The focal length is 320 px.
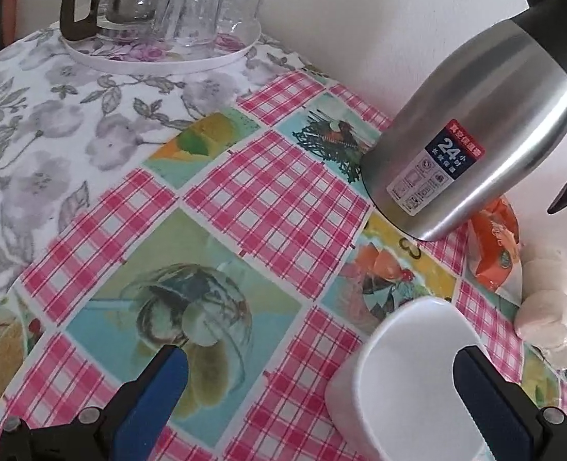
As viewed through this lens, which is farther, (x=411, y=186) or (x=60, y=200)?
(x=411, y=186)

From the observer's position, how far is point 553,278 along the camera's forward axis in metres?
0.26

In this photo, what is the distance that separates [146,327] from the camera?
173 mm

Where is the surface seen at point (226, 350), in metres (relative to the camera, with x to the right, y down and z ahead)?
(-0.036, 0.072, 0.183)

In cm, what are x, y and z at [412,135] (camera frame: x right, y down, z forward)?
(10.6, -8.2, 24.2)

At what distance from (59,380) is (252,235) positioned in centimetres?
16.7

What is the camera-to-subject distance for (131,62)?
269 mm

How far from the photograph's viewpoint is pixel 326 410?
7.14 inches

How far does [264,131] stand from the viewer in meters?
0.29

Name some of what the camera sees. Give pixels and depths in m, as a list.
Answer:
- white bowl [405,394]: 0.202 m

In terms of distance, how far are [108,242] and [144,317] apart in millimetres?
57

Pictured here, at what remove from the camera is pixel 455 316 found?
17.7 centimetres

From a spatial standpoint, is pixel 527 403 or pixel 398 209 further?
pixel 398 209

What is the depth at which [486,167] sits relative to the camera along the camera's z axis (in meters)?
0.21

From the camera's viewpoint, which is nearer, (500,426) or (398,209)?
(500,426)

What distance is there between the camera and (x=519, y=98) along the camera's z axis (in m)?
0.17

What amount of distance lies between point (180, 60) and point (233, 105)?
8.6 centimetres

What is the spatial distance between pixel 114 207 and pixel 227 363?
0.13m
